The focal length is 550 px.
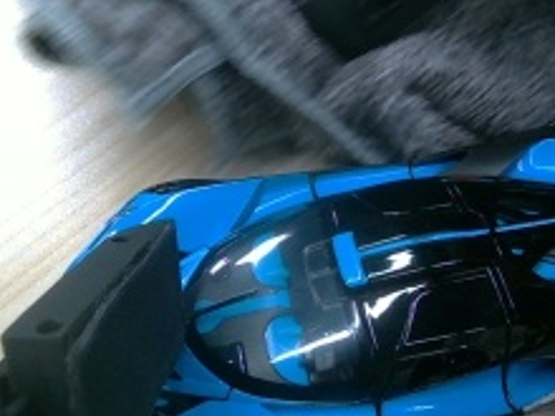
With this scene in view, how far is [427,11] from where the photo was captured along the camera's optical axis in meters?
0.128

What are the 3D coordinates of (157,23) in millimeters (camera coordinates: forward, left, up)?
(121, 25, 39)

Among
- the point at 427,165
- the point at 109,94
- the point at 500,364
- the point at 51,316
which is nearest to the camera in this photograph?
the point at 51,316

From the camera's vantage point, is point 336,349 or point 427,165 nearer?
point 336,349

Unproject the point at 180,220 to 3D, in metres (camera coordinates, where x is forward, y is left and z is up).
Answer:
(0.105, 0.018, -0.002)

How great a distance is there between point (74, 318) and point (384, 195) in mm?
60

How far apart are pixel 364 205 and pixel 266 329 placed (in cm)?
3.0

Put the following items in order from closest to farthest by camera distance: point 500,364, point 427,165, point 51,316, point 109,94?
point 51,316 < point 500,364 < point 427,165 < point 109,94

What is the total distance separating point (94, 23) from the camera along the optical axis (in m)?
0.120

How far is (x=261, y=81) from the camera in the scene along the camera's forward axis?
0.425 ft

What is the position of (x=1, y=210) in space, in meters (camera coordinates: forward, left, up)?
(0.149, 0.071, -0.001)

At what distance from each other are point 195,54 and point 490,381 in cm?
8.8

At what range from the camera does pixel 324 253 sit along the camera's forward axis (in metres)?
0.095

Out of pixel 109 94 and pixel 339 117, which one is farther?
pixel 109 94

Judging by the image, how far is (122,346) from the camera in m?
0.070

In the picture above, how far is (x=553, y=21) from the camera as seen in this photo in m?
0.129

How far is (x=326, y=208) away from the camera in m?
0.104

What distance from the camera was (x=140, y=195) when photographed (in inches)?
4.26

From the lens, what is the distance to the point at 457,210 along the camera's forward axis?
0.319 ft

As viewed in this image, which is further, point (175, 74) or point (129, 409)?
point (175, 74)

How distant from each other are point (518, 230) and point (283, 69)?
2.50 inches

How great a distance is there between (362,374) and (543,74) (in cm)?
9.2

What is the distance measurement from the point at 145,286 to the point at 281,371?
0.026m
